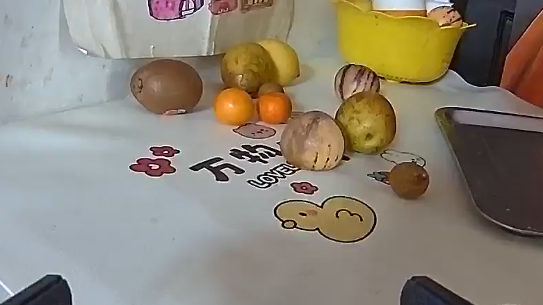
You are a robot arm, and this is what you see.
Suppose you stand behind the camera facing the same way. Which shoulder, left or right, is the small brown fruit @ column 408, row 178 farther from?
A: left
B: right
A: left
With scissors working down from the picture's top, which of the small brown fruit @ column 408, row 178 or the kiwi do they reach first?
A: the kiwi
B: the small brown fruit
A: the kiwi
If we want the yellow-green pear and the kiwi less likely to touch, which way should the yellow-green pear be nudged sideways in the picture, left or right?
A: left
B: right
B: right
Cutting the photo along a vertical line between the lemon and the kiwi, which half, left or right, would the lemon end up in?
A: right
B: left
A: right
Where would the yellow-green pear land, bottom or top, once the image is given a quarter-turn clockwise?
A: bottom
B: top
A: bottom
